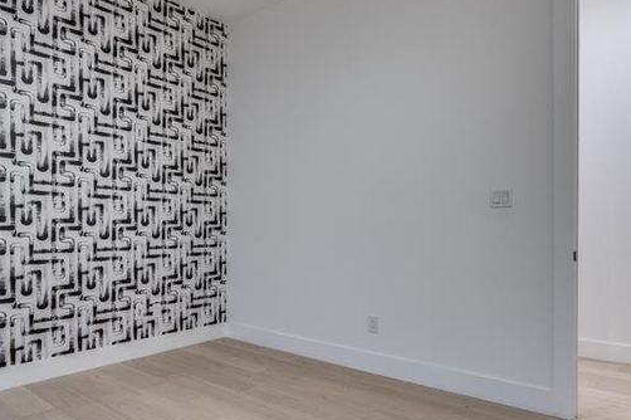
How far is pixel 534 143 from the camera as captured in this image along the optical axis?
2.78m

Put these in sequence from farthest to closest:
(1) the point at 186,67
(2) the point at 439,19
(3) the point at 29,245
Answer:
1. (1) the point at 186,67
2. (2) the point at 439,19
3. (3) the point at 29,245

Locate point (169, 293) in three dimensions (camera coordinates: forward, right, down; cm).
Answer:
(353, -117, 66)

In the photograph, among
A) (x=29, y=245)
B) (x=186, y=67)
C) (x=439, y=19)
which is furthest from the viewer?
(x=186, y=67)

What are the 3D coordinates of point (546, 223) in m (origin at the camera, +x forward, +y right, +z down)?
(2.73, 1.16, 0.08)

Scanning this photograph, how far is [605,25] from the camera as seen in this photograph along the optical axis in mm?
4114

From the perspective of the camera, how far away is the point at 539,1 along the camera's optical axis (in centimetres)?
280

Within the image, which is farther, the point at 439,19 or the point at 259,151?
the point at 259,151

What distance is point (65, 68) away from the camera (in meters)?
2.86

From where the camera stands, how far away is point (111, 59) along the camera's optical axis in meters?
3.16

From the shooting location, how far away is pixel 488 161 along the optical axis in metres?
2.92

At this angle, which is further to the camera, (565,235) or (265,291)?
(265,291)

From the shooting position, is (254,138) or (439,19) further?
(254,138)

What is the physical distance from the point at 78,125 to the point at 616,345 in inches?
165

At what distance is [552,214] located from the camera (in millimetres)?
2710

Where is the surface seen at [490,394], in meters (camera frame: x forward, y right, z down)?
(2.81, 0.94, 1.03)

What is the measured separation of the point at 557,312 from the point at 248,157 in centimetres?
246

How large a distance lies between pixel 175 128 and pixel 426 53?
1884mm

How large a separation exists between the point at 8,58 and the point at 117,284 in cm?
162

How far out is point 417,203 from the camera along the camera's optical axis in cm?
313

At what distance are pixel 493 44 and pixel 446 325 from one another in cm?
163

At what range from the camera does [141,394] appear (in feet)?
8.34

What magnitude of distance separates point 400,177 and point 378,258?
547 millimetres
